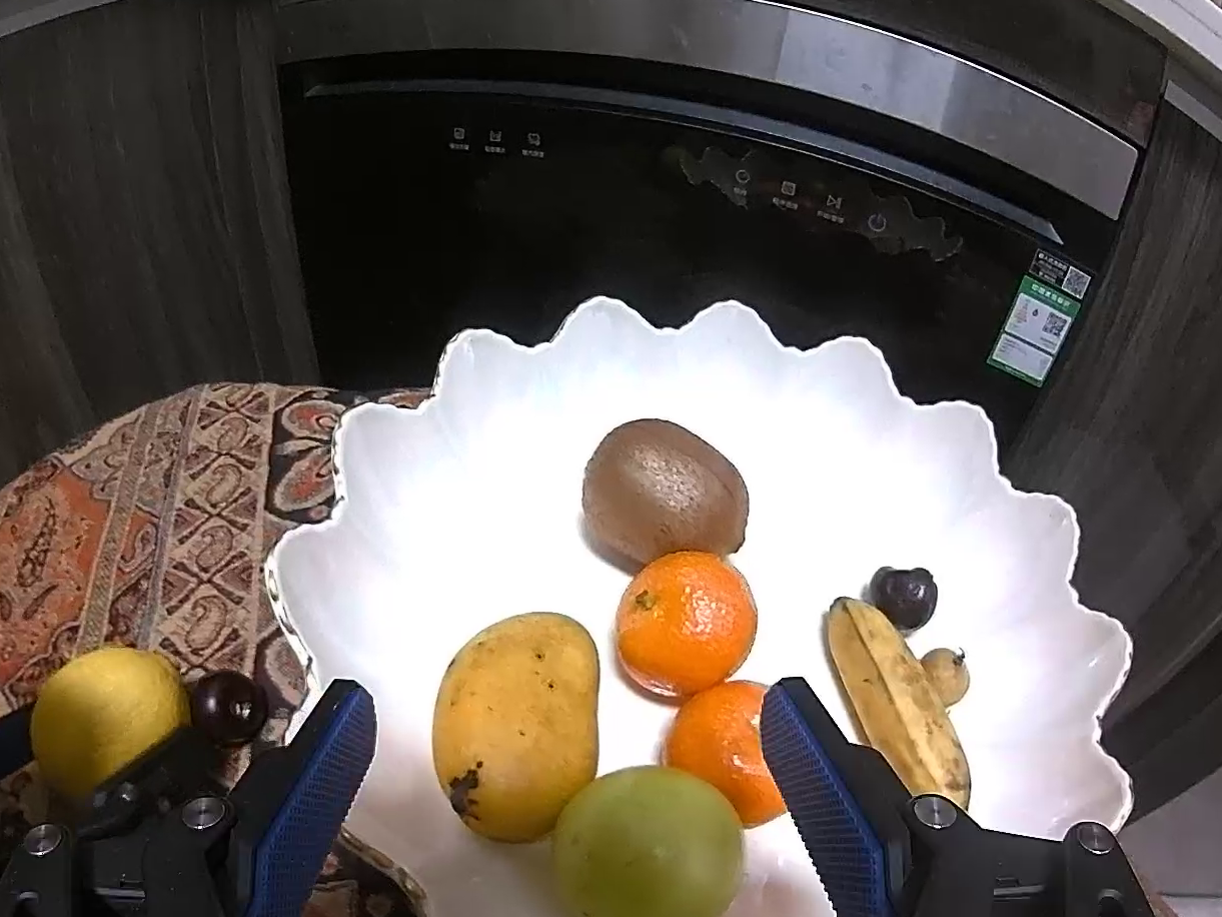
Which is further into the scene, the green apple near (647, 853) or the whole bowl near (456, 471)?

The whole bowl

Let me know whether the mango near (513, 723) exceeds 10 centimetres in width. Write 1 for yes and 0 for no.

0

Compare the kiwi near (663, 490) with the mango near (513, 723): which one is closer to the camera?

The mango

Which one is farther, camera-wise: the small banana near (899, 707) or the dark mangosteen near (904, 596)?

The dark mangosteen

